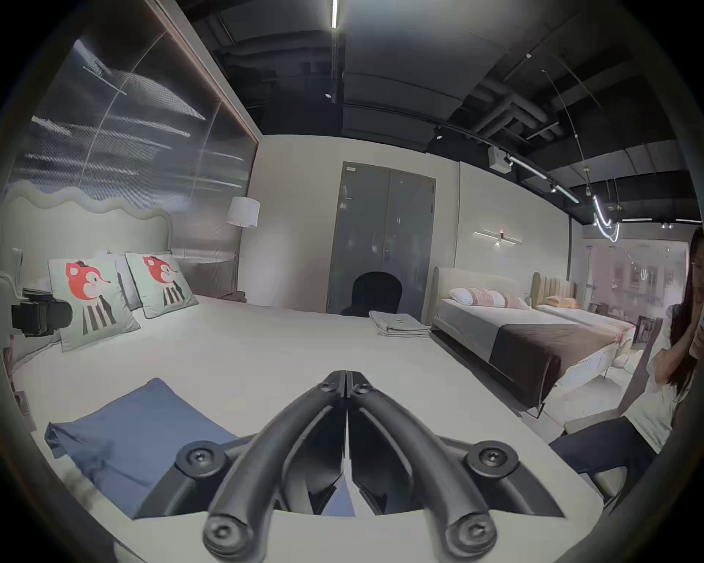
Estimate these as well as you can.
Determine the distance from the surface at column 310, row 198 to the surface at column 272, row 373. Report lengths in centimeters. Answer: About 266.6 centimeters
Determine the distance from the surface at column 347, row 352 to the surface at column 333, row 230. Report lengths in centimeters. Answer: About 228.2 centimeters
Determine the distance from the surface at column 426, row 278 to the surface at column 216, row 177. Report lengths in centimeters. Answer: About 311.6 centimeters
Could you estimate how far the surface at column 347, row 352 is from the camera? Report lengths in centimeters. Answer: About 80.2 centimeters
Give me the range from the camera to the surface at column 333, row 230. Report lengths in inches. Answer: About 111.6 inches
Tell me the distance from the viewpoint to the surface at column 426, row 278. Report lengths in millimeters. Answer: About 3012 millimeters
